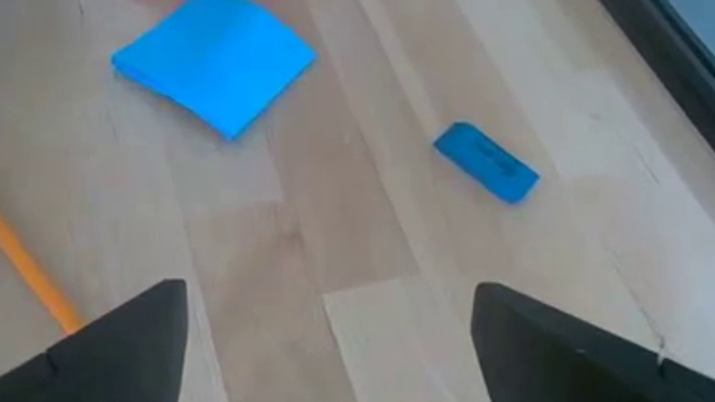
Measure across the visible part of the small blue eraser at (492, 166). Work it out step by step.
True size ≈ 5.0 cm
Opposite edges: (445, 131), (528, 193)
Apparent size = √((528 − 445)² + (193 − 131)²) = 104 px
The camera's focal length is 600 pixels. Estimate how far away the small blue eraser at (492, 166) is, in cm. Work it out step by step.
Depth = focal length × true size ÷ apparent size = 600 × 5.0 ÷ 104 = 28.8 cm
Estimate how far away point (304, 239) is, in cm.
26.2
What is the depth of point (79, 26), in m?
0.307
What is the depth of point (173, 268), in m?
0.247
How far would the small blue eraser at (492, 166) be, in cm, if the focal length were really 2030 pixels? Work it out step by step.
Depth = focal length × true size ÷ apparent size = 2030 × 5.0 ÷ 104 = 97.6 cm
